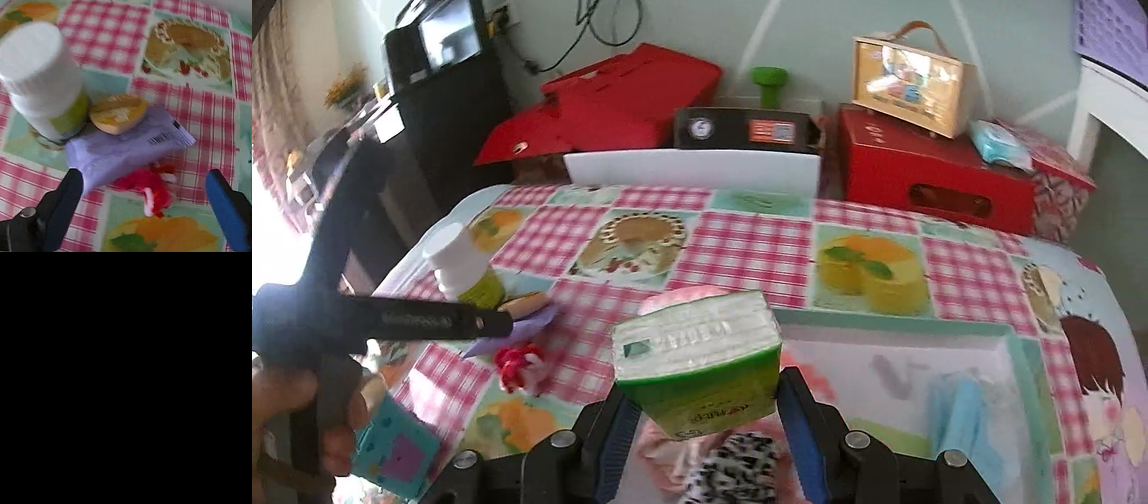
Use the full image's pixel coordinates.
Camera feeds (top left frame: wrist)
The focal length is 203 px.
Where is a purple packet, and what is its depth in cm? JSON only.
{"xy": [123, 145], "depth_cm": 16.2}
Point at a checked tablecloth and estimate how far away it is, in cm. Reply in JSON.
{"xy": [196, 107], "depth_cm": 21.8}
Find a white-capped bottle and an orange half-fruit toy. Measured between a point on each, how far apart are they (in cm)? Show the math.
White-capped bottle: pixel (41, 80), depth ≈ 10.6 cm
Orange half-fruit toy: pixel (118, 113), depth ≈ 17.4 cm
Offset in the image plane ≈ 4.3 cm
Depth offset = 17.4 - 10.6 = 6.8 cm
Total distance = sqrt(offset in the image plane^2 + depth offset^2) = sqrt(4.3^2 + 6.8^2) = 8.0 cm
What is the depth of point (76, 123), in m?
0.17
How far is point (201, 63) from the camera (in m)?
0.24
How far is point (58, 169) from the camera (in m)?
0.18
